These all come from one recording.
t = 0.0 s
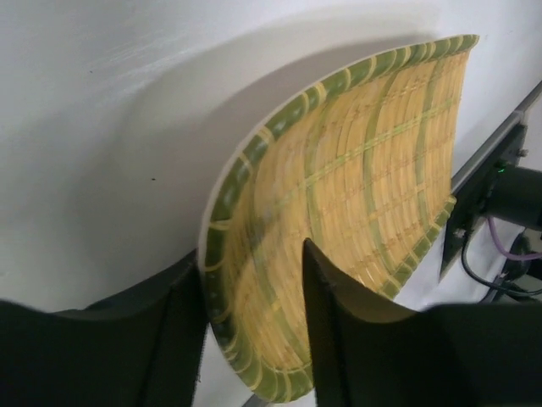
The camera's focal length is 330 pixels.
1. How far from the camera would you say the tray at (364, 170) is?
20.0 cm
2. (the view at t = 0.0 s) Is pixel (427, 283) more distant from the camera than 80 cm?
no
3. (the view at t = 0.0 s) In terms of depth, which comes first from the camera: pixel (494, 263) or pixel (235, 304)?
pixel (235, 304)
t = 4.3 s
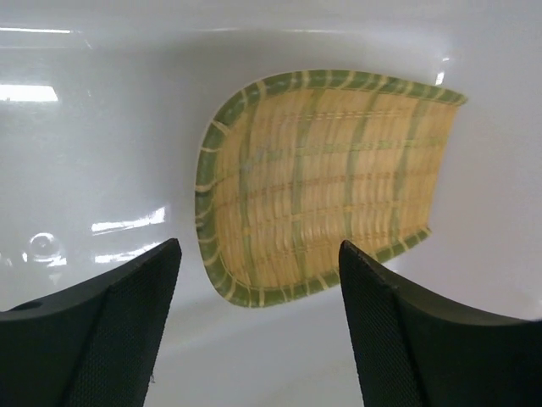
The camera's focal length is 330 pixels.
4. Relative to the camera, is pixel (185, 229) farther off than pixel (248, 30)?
yes
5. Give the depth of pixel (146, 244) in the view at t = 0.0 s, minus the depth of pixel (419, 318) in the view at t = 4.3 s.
6.1 cm
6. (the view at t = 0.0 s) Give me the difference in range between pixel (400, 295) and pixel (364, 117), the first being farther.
14.4 cm
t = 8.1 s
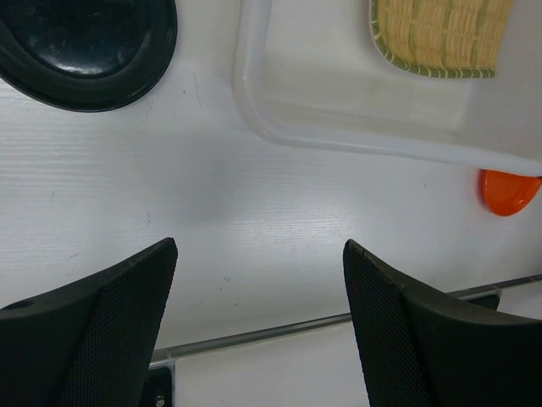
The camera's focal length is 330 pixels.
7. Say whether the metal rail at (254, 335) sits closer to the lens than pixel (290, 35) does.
no
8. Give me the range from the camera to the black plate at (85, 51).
27.0 cm
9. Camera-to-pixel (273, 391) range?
48.2 cm
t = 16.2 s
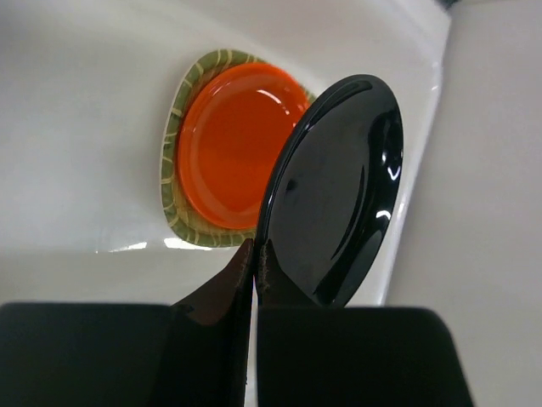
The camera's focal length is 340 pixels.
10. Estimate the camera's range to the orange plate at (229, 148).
29.3 cm
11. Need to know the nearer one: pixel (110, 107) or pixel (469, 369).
pixel (110, 107)
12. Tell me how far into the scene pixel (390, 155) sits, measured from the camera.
21.6 cm
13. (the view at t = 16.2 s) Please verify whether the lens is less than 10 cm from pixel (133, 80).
no
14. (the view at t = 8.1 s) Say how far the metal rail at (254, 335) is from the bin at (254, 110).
32.2 cm
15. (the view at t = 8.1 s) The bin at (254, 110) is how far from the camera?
21.8 cm
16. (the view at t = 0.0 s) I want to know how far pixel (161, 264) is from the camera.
13.5 cm
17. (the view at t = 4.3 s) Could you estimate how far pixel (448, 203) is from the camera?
29.2 cm
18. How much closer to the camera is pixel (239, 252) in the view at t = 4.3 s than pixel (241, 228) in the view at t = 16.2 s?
8.6 cm
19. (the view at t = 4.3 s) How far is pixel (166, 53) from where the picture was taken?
18.5 cm
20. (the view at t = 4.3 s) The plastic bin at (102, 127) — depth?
18.8 cm
